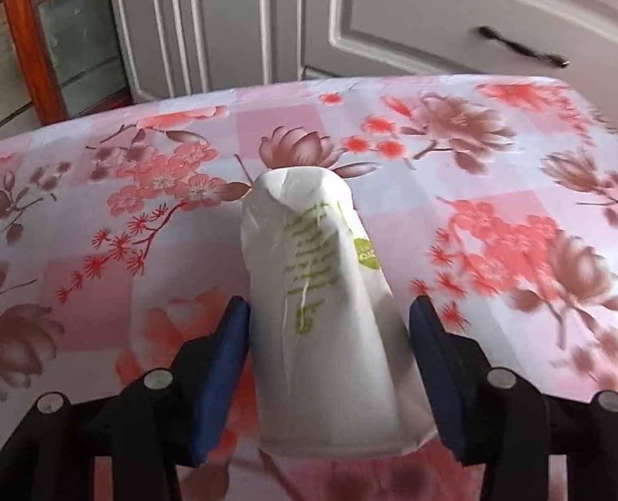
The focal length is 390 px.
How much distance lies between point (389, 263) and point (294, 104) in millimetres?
148

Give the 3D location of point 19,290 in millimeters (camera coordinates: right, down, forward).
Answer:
(-155, 26, 164)

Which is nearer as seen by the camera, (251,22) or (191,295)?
(191,295)

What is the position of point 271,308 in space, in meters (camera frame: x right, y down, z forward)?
(-0.011, 0.017, 0.112)

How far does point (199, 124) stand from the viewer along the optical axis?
0.25 m

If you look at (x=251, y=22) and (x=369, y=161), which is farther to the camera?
(x=251, y=22)

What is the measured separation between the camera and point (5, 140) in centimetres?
25.0

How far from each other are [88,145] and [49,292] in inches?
4.91

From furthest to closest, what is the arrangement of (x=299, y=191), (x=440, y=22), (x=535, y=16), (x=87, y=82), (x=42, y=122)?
(x=87, y=82) → (x=42, y=122) → (x=440, y=22) → (x=535, y=16) → (x=299, y=191)

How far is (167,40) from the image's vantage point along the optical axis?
34.07 inches

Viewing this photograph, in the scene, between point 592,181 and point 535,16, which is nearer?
point 592,181

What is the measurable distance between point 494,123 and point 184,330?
0.830ft

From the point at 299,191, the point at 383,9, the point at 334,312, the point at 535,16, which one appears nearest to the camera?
the point at 334,312

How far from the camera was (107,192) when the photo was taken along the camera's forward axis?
0.21m

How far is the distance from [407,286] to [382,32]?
20.02 inches

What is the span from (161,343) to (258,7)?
2.278 ft

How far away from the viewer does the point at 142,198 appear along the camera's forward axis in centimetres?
20.5

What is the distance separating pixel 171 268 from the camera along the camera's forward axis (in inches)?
6.95

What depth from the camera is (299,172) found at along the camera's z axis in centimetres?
13.5

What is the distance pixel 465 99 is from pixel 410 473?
0.27 m

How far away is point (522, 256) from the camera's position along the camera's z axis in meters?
0.18

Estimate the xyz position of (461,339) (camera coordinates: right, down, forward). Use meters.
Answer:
(0.040, 0.025, 0.095)

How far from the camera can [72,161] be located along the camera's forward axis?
22.8cm
